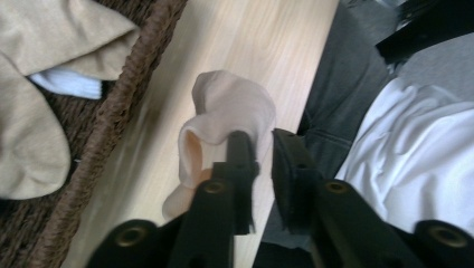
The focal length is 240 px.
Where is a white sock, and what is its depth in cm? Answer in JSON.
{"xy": [65, 82], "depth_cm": 18.9}
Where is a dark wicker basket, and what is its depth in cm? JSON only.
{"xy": [38, 220], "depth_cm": 19.1}
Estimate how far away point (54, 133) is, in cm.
19.0
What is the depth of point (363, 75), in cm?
38.8
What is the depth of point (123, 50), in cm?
19.8
